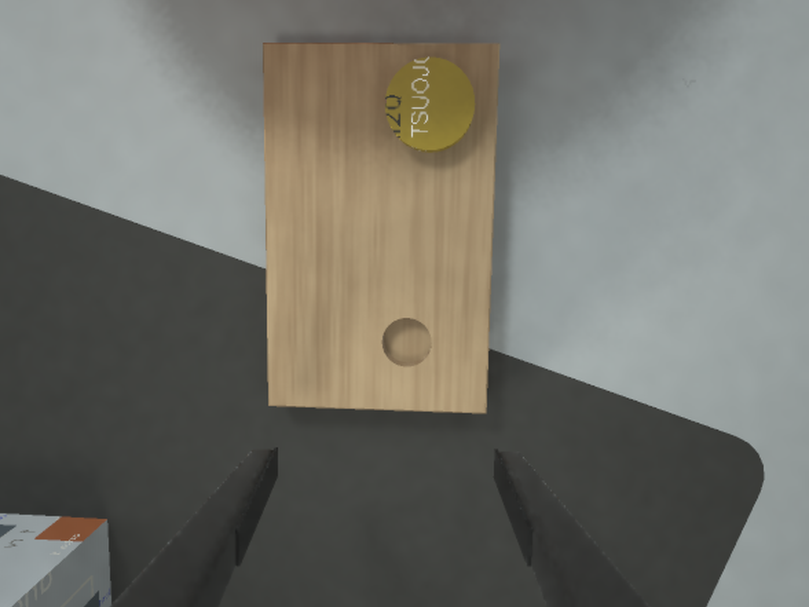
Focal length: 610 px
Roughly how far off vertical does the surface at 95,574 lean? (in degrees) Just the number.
0
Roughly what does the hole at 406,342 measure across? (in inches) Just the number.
0.6
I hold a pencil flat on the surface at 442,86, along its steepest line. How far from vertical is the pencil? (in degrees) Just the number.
90
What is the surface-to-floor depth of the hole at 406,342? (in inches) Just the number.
0.2
